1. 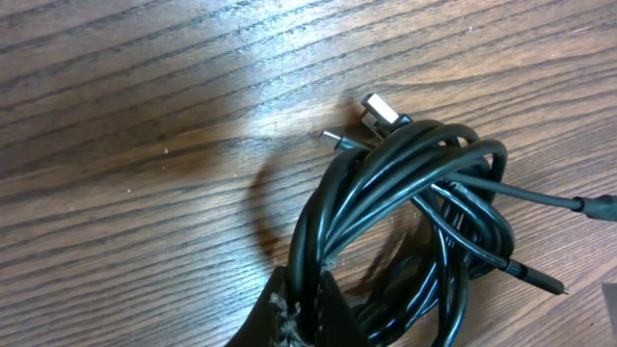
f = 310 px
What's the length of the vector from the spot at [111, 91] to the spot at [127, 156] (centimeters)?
2

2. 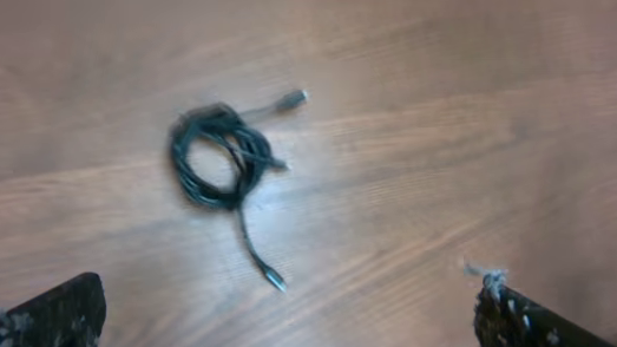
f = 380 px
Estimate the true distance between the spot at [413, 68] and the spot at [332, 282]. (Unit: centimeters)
30

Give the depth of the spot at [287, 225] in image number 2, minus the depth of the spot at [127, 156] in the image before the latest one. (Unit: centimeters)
31

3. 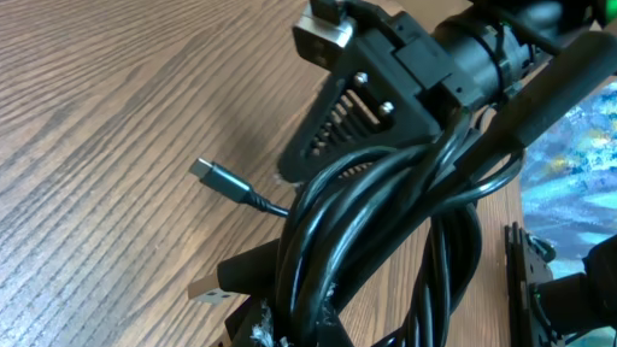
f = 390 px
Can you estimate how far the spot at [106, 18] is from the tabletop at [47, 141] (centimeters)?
13

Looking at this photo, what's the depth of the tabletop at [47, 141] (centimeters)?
23

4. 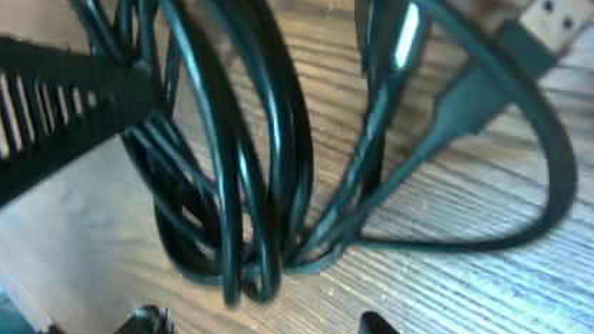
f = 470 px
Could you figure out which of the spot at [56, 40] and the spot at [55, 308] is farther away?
spot at [55, 308]

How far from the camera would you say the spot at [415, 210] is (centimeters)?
15

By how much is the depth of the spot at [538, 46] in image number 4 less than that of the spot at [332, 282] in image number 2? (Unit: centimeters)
31

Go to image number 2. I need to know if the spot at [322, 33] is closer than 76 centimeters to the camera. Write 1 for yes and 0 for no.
1

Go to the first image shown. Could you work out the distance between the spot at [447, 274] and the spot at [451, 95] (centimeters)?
8

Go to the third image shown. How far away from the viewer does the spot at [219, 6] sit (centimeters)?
42

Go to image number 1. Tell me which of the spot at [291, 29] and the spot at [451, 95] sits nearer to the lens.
spot at [291, 29]

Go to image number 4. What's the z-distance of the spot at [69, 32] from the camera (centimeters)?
27

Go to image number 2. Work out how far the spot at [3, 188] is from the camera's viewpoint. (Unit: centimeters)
35

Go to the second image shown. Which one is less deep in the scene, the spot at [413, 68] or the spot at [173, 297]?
spot at [173, 297]

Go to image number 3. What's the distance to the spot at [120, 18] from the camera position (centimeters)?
32

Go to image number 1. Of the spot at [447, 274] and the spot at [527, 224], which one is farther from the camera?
spot at [527, 224]

